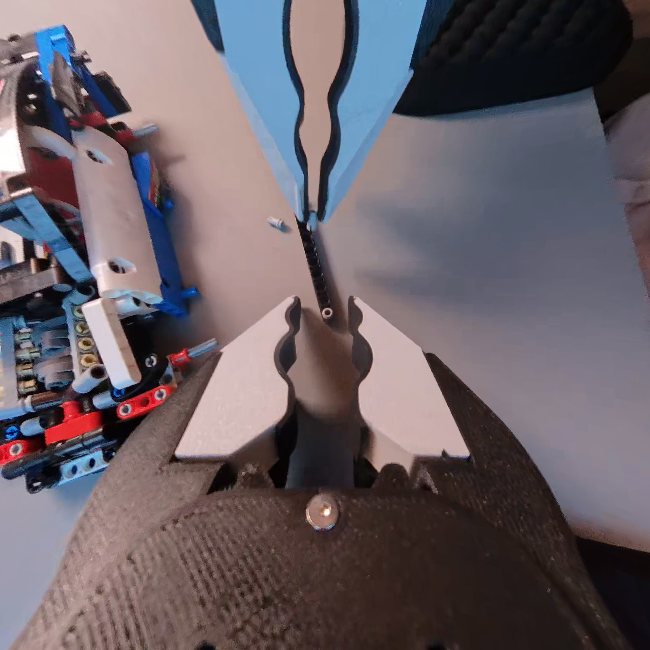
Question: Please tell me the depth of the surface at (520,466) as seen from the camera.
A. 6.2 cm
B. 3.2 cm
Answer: A

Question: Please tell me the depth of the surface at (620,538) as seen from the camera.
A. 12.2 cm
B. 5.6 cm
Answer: A

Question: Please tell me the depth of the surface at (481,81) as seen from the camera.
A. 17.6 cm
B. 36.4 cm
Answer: A

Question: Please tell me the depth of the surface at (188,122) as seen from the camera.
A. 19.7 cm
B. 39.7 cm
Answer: A

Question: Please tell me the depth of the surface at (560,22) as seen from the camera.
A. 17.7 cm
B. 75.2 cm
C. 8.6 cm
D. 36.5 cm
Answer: A

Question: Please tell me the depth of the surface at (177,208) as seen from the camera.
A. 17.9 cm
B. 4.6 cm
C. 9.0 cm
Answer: A

